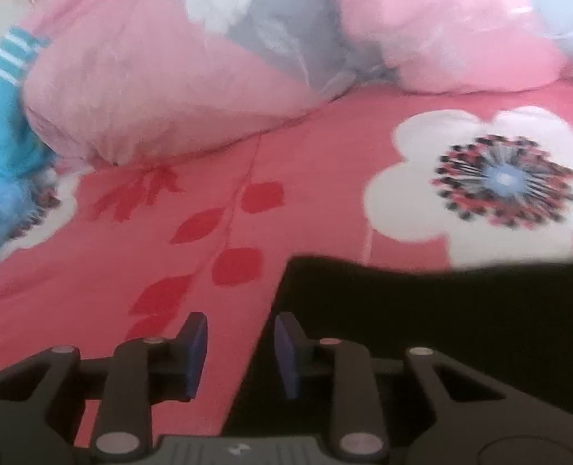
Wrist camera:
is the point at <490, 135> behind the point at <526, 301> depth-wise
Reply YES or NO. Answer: YES
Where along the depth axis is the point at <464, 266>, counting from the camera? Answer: 0.286 m.
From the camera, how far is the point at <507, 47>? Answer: It's about 0.339 m away.
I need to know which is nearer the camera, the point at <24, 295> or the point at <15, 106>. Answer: The nearer one is the point at <24, 295>.
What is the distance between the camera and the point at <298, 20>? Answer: It's 0.412 m away.
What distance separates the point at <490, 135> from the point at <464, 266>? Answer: Roughly 0.175 m in a straight line.
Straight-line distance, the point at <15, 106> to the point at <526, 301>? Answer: Best guess: 0.638 m.
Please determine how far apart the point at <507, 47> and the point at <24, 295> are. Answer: About 0.581 m apart.
